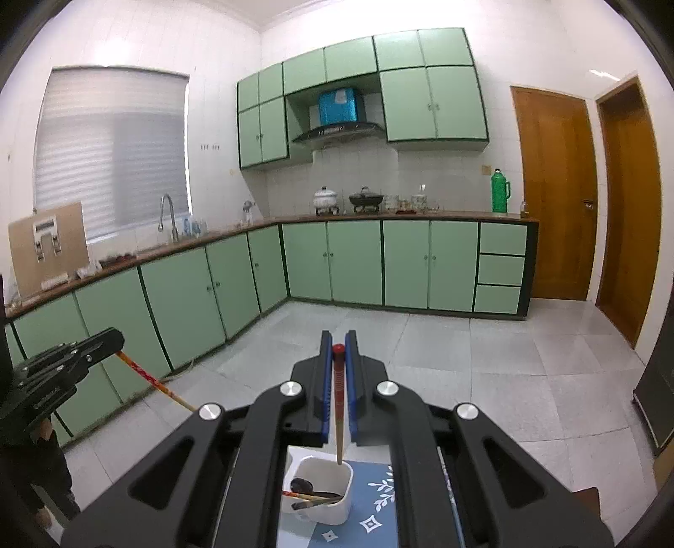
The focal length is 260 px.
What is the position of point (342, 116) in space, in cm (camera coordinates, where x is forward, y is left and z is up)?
(200.6, -4.1, 143.0)

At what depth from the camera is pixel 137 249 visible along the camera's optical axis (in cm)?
152.8

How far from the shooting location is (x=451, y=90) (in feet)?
4.686

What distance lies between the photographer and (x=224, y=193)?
2.325m

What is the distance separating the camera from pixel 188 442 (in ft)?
0.177

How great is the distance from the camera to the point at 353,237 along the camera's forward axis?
2056 mm

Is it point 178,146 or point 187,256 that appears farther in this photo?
point 178,146

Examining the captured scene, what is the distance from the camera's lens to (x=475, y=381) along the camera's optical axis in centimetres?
118.1

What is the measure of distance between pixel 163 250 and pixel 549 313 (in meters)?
2.952

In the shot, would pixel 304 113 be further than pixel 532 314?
Yes

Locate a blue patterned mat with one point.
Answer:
(375, 506)

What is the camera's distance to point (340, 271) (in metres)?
2.203

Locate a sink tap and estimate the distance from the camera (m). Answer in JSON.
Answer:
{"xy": [174, 229], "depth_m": 1.708}

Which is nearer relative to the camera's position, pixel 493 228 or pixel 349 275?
pixel 493 228

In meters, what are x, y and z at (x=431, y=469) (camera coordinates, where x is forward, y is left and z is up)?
(0.047, -0.023, -0.047)

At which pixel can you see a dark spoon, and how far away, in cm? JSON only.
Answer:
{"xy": [304, 485], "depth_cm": 24.7}

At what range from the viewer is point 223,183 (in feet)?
7.486

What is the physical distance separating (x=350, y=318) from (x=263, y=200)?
1.750 meters

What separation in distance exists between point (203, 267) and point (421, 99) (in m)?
1.988

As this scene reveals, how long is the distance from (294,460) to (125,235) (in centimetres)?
198.7
